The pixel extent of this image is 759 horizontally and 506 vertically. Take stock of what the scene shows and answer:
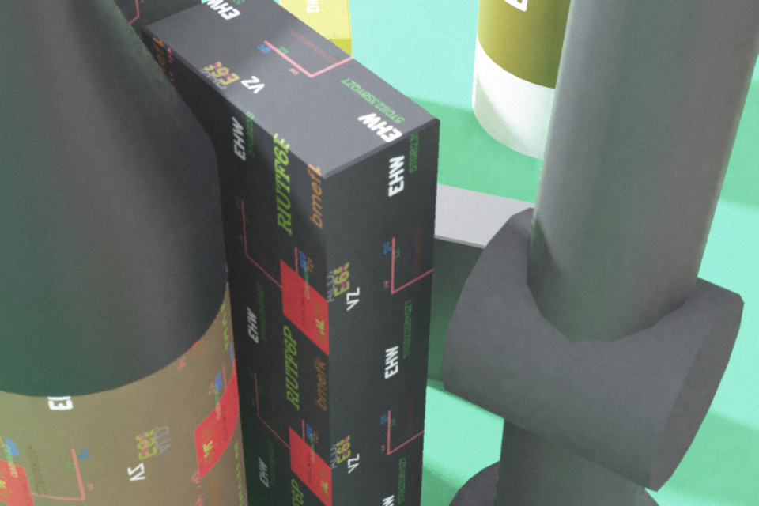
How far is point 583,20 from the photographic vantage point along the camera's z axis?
307 mm

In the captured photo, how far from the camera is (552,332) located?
1.152 ft

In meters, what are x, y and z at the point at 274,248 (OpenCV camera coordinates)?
(-0.028, -0.001, 0.369)

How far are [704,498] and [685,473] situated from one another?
12 mm

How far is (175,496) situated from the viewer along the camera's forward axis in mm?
362

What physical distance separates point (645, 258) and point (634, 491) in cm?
9.2

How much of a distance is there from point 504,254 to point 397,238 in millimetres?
29

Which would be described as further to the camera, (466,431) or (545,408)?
(466,431)

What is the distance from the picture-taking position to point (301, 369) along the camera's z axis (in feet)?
1.28

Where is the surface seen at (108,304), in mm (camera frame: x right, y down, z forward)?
(-60, 12, 308)

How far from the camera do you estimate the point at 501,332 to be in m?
0.36

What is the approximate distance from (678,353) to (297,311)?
103 millimetres

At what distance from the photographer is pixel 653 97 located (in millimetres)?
303

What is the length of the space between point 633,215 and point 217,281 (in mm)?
102

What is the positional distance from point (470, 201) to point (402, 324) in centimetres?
11.5

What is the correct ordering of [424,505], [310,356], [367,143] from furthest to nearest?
[424,505], [310,356], [367,143]

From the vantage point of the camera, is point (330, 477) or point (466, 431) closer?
point (330, 477)

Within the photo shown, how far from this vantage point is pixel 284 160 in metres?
0.34

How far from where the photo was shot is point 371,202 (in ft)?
1.14

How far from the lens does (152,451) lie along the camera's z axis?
13.61 inches

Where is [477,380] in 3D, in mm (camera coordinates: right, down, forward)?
(26, 34, 365)

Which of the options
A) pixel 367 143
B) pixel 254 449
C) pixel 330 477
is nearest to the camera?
pixel 367 143

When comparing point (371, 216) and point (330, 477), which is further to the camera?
point (330, 477)
